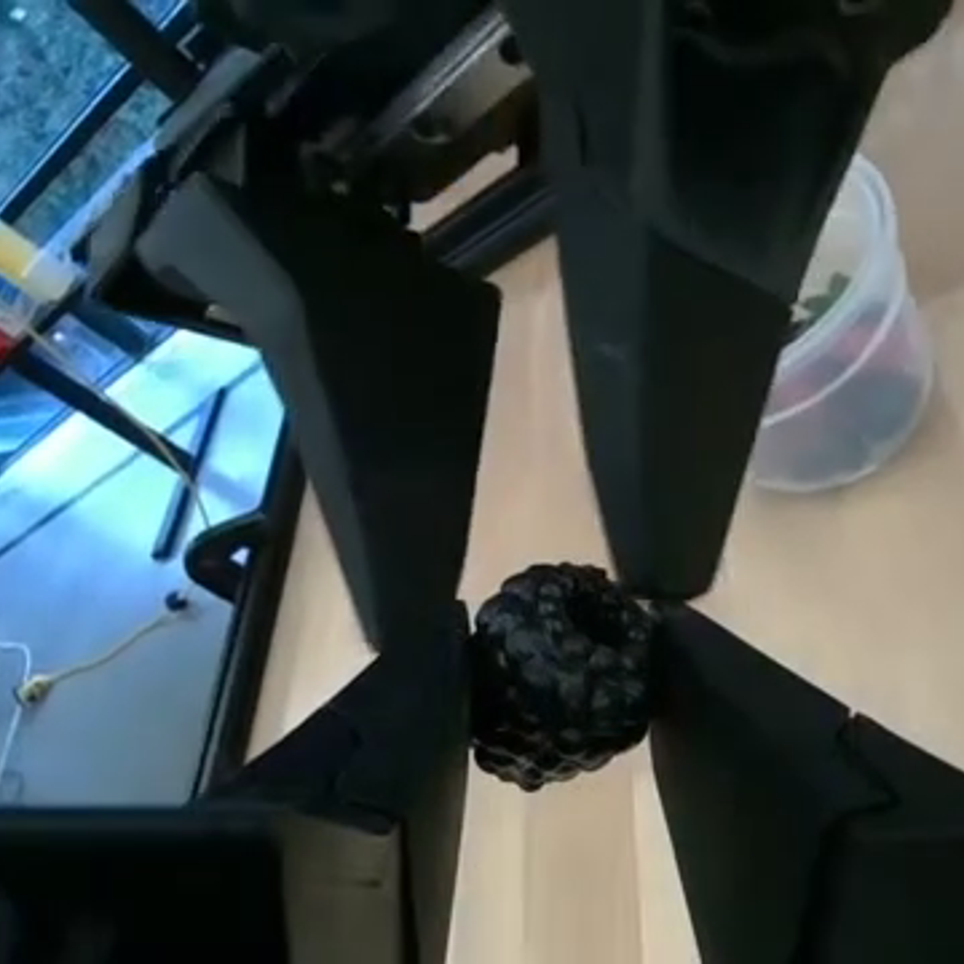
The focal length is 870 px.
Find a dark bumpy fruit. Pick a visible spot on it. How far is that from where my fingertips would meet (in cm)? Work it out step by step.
Where the fingertips would meet: pixel (564, 642), depth ≈ 11.0 cm
Dark bumpy fruit: pixel (555, 678), depth ≈ 9.3 cm
Ahead = object depth − fingertip depth = 9.3 − 11.0 = -1.7 cm
Right of the fingertips ≈ -0.2 cm
Down from the fingertips ≈ 0.1 cm
Straight-line distance = √(ahead² + right² + down²) = √((-1.7)² + (-0.2)² + 0.1²) = 1.7 cm
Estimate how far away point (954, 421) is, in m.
0.307
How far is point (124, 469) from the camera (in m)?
3.595
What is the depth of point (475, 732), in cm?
9.6
